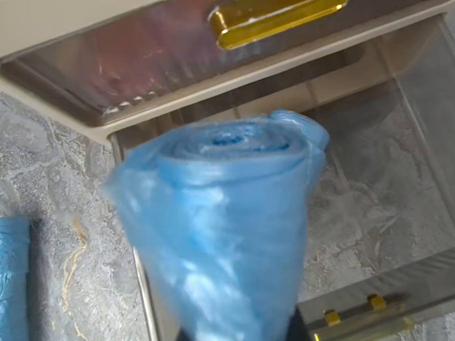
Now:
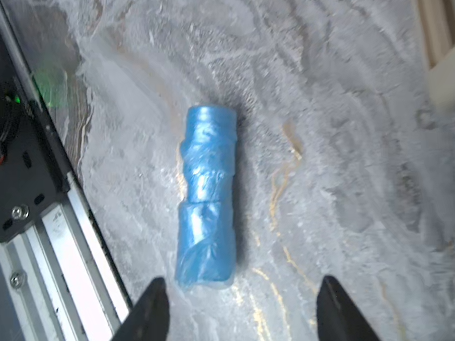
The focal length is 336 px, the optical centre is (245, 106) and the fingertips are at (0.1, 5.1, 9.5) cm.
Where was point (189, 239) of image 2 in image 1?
out of view
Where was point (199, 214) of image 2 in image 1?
out of view
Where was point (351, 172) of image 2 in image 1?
[123, 245]
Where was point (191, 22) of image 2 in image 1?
out of view
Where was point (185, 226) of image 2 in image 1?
out of view
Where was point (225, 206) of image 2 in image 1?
[14, 302]
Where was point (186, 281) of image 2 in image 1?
out of view
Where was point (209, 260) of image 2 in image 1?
out of view
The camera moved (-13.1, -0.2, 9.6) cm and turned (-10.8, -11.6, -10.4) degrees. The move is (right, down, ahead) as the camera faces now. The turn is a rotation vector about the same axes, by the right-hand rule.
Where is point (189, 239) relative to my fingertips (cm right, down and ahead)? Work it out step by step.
Match in image 1: out of view, so can't triangulate
Depth by eye ≈ 21.9 cm
Right of the camera ≈ -3.7 cm
Down from the camera ≈ 8.1 cm
Offset = (right, down, depth) − fingertips = (-3.7, 8.1, 21.9) − (0.1, 5.1, 9.5) = (-3.8, 3.0, 12.4) cm
Would the fingertips close on that exact spot? no
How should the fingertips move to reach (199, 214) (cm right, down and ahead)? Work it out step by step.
Match in image 1: out of view, so can't triangulate
Depth by eye ≈ 22.1 cm
Right of the camera ≈ -3.0 cm
Down from the camera ≈ 6.6 cm
Offset = (right, down, depth) − fingertips = (-3.0, 6.6, 22.1) − (0.1, 5.1, 9.5) = (-3.1, 1.5, 12.6) cm
Would the fingertips close on that exact spot? no
